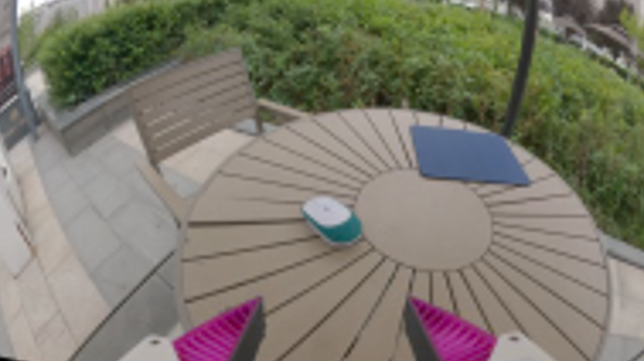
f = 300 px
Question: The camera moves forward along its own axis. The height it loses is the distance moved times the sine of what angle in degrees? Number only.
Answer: 38

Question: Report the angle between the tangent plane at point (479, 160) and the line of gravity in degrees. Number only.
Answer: 89

